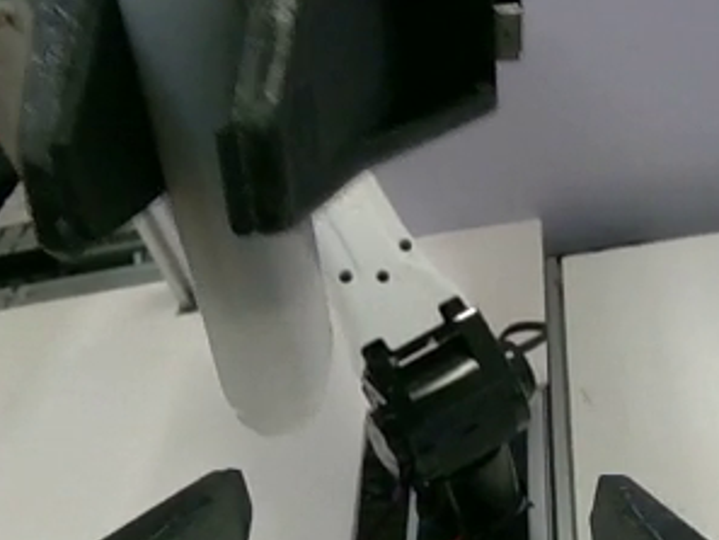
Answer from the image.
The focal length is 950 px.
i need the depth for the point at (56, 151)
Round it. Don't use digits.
four inches
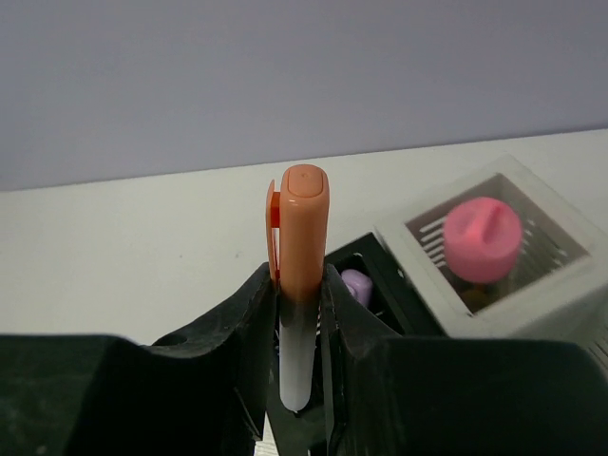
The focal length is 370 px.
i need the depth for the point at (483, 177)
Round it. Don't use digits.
ten inches
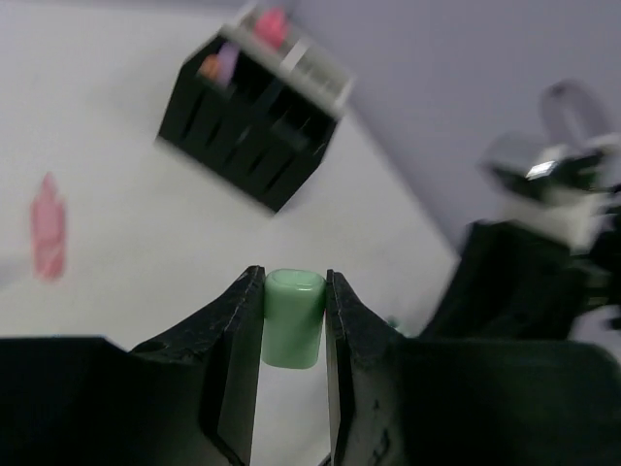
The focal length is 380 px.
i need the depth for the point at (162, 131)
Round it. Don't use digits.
nineteen inches
